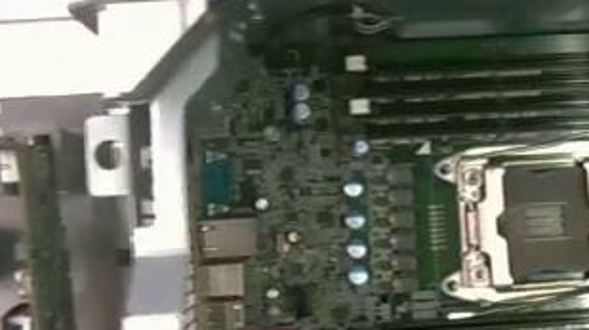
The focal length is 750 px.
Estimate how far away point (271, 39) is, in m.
0.342
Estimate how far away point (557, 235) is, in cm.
36.2
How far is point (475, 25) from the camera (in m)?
0.352
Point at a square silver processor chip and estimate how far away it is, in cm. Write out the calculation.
Location: (544, 216)
Edge pixels: (538, 145), (548, 299)
Size in the image = √((548 - 538)² + (299 - 145)²) = 154 px
True size ≈ 7.5 cm
Distance from the camera = focal length · true size / size in the image = 750 · 7.5 / 154 = 36.5 cm
